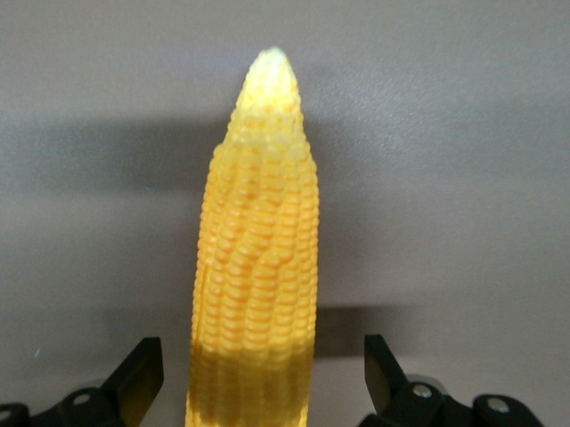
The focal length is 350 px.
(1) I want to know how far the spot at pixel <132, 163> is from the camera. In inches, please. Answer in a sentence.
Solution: Relative to the camera, the spot at pixel <132, 163> sits at a depth of 5.7 inches.
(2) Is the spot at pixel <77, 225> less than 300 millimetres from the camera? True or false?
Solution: True.
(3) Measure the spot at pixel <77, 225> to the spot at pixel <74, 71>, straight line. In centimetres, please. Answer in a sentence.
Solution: The straight-line distance between the spot at pixel <77, 225> and the spot at pixel <74, 71> is 6.4 centimetres.
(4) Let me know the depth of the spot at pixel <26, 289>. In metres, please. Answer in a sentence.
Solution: Relative to the camera, the spot at pixel <26, 289> sits at a depth of 0.156 metres.
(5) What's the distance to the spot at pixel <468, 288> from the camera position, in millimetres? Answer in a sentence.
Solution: The estimated depth of the spot at pixel <468, 288> from the camera is 156 millimetres.
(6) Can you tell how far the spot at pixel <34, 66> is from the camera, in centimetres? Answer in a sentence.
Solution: The spot at pixel <34, 66> is at a depth of 13.8 centimetres.
